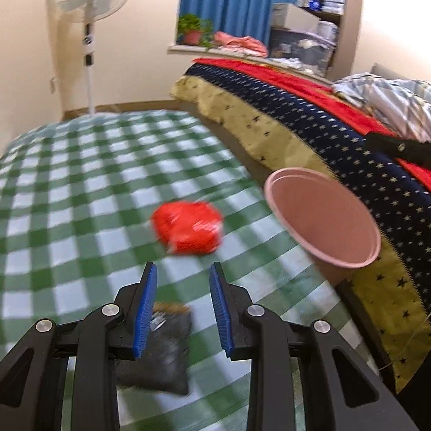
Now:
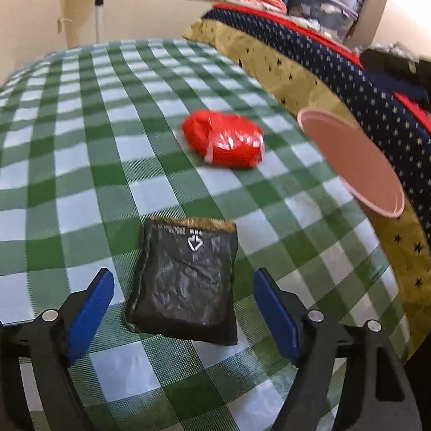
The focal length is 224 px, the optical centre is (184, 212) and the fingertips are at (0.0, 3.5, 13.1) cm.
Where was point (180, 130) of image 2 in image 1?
[150, 220]
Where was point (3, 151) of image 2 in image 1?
[7, 238]
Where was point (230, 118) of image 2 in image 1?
[192, 206]
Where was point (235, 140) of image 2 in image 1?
[194, 232]
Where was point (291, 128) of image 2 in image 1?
[255, 203]
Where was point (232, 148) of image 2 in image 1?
[191, 239]
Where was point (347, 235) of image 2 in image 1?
[300, 302]
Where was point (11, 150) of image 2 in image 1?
[13, 237]
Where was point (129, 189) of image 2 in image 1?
[109, 279]
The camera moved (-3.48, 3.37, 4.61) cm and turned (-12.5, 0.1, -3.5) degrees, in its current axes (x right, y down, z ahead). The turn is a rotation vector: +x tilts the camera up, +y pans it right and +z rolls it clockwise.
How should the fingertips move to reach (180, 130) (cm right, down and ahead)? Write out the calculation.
Match in image 1: (150, 220)
Lens distortion: too large to triangulate
Estimated depth: about 22.0 cm
Right of the camera: about -0.4 cm
Down from the camera: about -8.5 cm
Offset = (right, down, depth) - fingertips = (-0.4, -8.5, 22.0) - (0.0, 3.5, 13.1) = (-0.4, -12.0, 8.9) cm
Between the fingers? no
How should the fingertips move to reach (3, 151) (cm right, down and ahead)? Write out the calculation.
Match in image 1: (7, 238)
Lens distortion: too large to triangulate
Estimated depth: about 16.5 cm
Right of the camera: about -18.3 cm
Down from the camera: about -6.2 cm
Offset = (right, down, depth) - fingertips = (-18.3, -6.2, 16.5) - (0.0, 3.5, 13.1) = (-18.3, -9.7, 3.4) cm
Between the fingers? no
